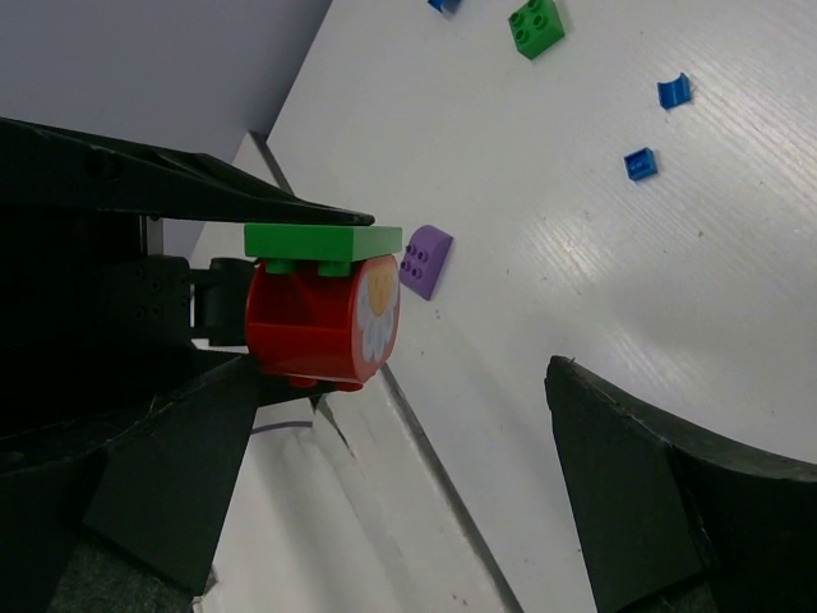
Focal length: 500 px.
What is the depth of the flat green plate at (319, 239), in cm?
13.3
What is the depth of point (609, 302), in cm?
34.5
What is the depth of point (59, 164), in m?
0.12
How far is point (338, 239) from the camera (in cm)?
13.5
